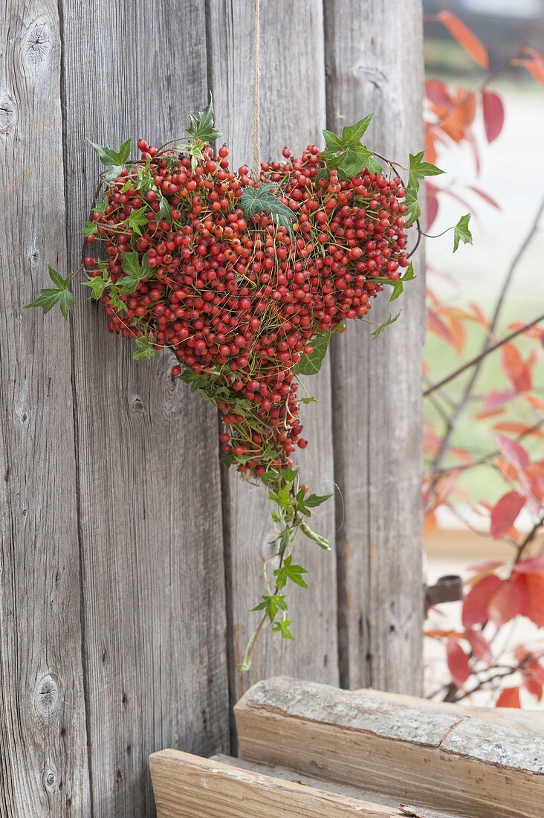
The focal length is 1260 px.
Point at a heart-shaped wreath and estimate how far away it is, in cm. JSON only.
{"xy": [250, 289], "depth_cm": 113.1}
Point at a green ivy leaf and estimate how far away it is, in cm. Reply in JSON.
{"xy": [56, 294], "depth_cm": 111.5}
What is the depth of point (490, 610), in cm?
166.3
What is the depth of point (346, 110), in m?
1.469
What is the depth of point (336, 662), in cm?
154.3
